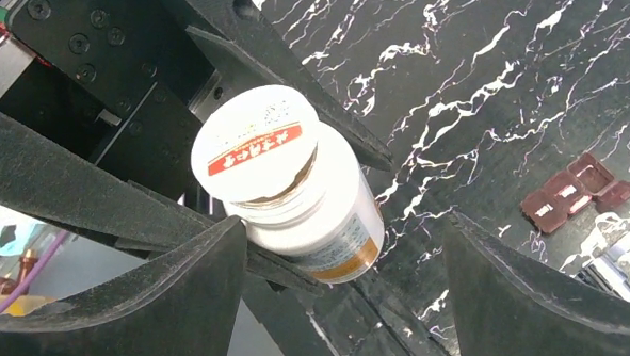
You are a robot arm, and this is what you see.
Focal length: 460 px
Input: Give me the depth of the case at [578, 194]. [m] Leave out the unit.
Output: 0.428
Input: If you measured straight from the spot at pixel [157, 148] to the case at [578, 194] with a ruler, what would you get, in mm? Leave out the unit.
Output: 400
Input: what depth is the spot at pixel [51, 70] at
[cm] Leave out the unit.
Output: 14.6
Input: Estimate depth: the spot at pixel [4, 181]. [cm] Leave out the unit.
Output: 12.4
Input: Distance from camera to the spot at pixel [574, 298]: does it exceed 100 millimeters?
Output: No.
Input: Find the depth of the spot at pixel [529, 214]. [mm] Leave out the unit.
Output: 445
